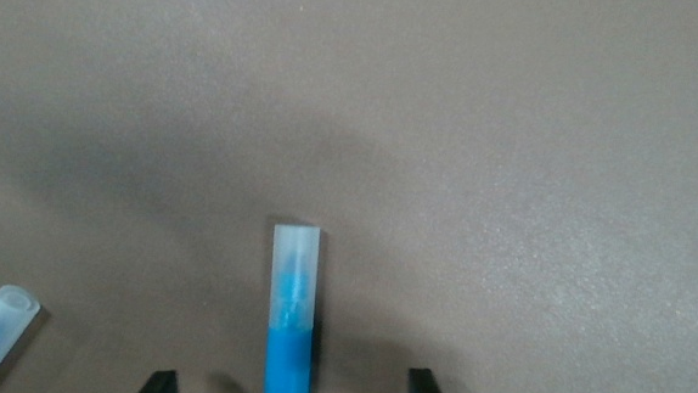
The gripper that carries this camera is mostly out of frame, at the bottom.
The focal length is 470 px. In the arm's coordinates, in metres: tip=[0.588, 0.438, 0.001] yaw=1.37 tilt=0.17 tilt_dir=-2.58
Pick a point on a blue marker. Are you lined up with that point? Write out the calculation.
Blue marker: pixel (294, 247)
Going straight down, the gripper lands at: (292, 384)
Error right in the picture ≈ 0.002 m
Error up in the picture ≈ 0.048 m
Picture right, in the arm's axes = (cos(yaw), sin(yaw)) = (cos(1.37), sin(1.37)) = (0.199, 0.980)
Picture up, in the arm's axes = (-sin(yaw), cos(yaw)) = (-0.980, 0.199)
Move = error right * picture right + error up * picture up = 0.002 * (0.199, 0.980) + 0.048 * (-0.980, 0.199) = (-0.047, 0.012) m
New position = tip + move = (0.588, 0.438) + (-0.047, 0.012) = (0.541, 0.450) m
Length of the move = sqrt((-0.047)^2 + 0.012^2) = 0.049 m
Lined up (within 0.02 m)? 0.049 >= 0.02, so no
